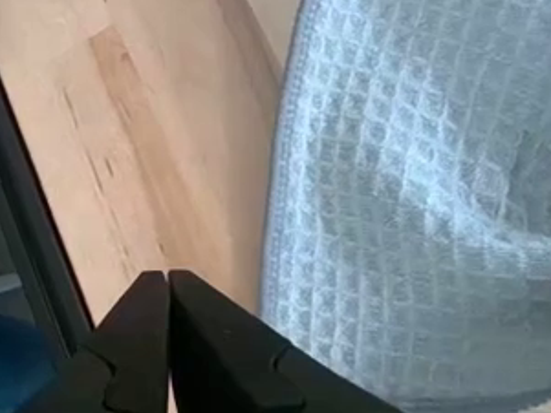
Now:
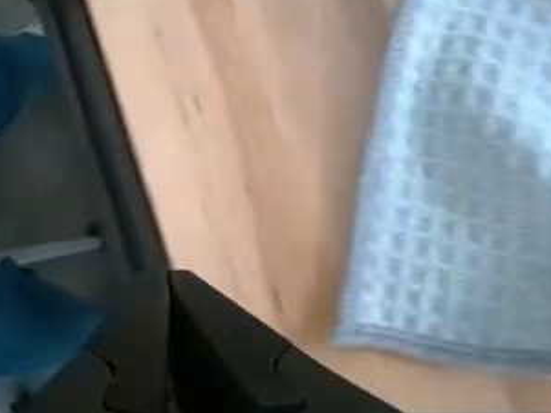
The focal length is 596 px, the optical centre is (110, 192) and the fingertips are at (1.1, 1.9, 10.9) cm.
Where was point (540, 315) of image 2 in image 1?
[438, 363]
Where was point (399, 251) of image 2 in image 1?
[308, 305]
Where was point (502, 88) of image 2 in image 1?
[387, 145]
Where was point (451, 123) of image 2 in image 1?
[344, 180]
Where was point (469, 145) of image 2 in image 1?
[362, 201]
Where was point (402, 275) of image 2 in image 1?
[313, 329]
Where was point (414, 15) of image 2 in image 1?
[303, 76]
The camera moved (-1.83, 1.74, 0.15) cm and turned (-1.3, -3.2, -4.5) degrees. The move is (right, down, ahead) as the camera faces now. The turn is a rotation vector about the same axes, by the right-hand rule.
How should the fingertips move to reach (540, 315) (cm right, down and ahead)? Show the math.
Match in image 1: (438, 363)
Lens distortion: small
With the camera's turn undone = (438, 363) rotated by (1.3, 3.2, 4.5) degrees = (466, 381)
Shift in x = 466 − 540 = -74 px
Pixels from centre = 466 − 110 = 356 px
Depth = (focal length × move right − pixels from centre × move ahead) / shift = (596 × (-1.83) − 356 × 0.15) / (-74) = (-1090.68 − 53.4) / (-74) = -1144.08 / (-74) = 15.5 cm
Right of the camera ≈ 11.4 cm
Down from the camera ≈ 3.2 cm
Offset = (right, down, depth) − fingertips = (11.4, 3.2, 15.5) − (1.1, 1.9, 10.9) = (10.3, 1.3, 4.6) cm
Between the fingers? no
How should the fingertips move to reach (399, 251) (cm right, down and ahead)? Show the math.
Match in image 1: (308, 305)
Lens distortion: small
With the camera's turn undone = (308, 305) rotated by (1.3, 3.2, 4.5) degrees = (336, 310)
Shift in x = 336 − 399 = -63 px
Pixels from centre = 336 − 110 = 226 px
Depth = (focal length × move right − pixels from centre × move ahead) / shift = (596 × (-1.83) − 226 × 0.15) / (-63) = (-1090.68 − 33.9) / (-63) = -1124.58 / (-63) = 17.9 cm
Right of the camera = (x − centre x) × depth / focal length = (399 − 110) × 17.9 / 596 = 8.7 cm
Down from the camera = (y − centre y) × depth / focal length = (251 − 192) × 17.9 / 596 = 1.8 cm
Offset = (right, down, depth) − fingertips = (8.7, 1.8, 17.9) − (1.1, 1.9, 10.9) = (7.6, -0.1, 7.0) cm
Between the fingers? no
